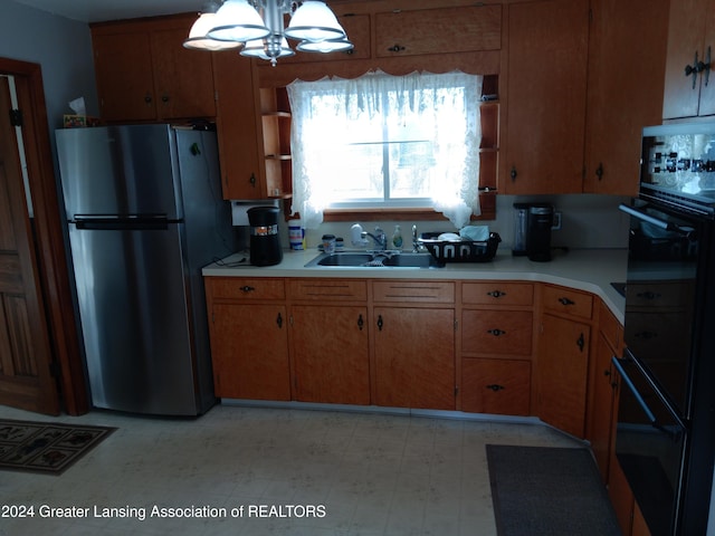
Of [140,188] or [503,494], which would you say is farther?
[140,188]

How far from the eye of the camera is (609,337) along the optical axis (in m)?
2.24

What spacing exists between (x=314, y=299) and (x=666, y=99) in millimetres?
1910

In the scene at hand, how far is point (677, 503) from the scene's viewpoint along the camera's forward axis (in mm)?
1354

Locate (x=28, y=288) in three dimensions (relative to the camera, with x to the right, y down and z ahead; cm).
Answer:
(-189, 12, 313)

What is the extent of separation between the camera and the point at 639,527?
175 centimetres

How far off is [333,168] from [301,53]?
2.42ft

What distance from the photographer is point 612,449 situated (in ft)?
7.02

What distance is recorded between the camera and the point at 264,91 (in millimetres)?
3193

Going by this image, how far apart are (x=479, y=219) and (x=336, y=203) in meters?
0.91

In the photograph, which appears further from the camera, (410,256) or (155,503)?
(410,256)

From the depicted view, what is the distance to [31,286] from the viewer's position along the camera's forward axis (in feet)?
10.2

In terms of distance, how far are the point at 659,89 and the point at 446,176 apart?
1313 mm

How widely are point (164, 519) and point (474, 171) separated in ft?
7.85

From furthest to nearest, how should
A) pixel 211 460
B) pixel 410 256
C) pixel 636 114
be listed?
1. pixel 410 256
2. pixel 211 460
3. pixel 636 114

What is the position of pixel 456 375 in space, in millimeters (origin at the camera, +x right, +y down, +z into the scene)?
(537, 585, 2965)

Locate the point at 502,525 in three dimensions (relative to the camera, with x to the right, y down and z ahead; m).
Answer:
(0.58, 1.04, 2.20)

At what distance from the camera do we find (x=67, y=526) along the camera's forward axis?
2293 millimetres

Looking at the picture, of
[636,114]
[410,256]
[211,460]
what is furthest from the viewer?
[410,256]

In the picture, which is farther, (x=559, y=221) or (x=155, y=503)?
(x=559, y=221)

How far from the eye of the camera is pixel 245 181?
129 inches

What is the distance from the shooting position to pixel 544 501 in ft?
7.68

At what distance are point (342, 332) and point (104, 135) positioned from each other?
1638 mm
